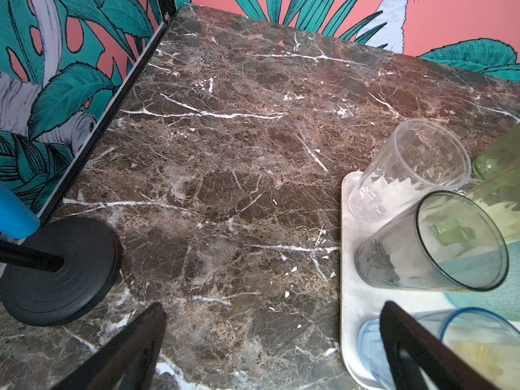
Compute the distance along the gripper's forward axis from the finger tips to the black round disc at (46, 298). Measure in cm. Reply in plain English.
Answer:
Approx. 9.8cm.
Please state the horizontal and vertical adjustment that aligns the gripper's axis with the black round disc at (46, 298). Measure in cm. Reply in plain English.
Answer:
Move 24.2cm to the left and 11.7cm down.
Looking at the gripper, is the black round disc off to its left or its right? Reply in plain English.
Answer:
The black round disc? left.
